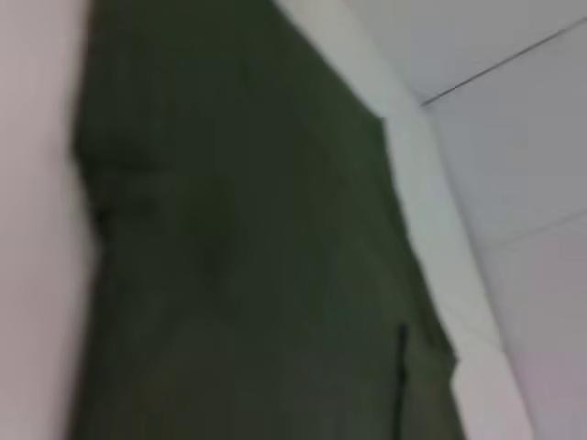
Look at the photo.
Could you estimate how far the shirt at (249, 258) is from the camera in m? 0.407 metres
Depth check: is pixel (77, 239) in front of pixel (187, 101) from the camera's point of view? Reply YES or NO. YES
What is the true 3D distance from the shirt at (249, 258) to pixel (143, 308) in m? 0.123 metres
Work out how far pixel (383, 387) is from the camera's viewpoint. Measure in m. 0.499 metres
